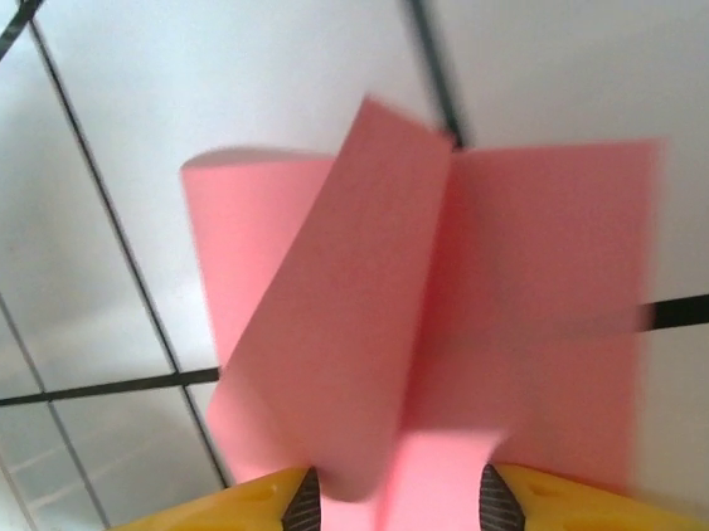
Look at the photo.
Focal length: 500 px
To bring the fingertips to the paper seen at column 426, row 315, the gripper must move 0 cm right, 3 cm up and 1 cm forward.
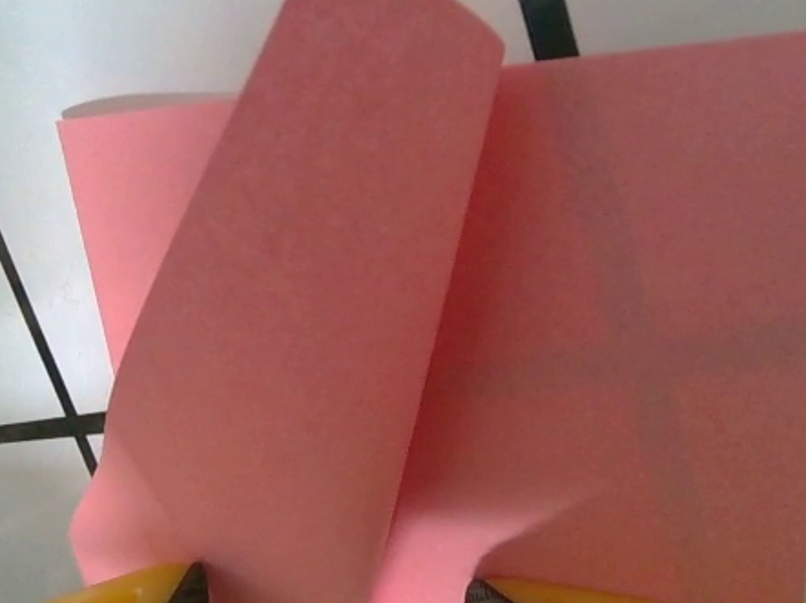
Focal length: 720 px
To bring the fingertips to the paper seen at column 604, row 427, the gripper must move 2 cm right, 4 cm up and 1 cm back.
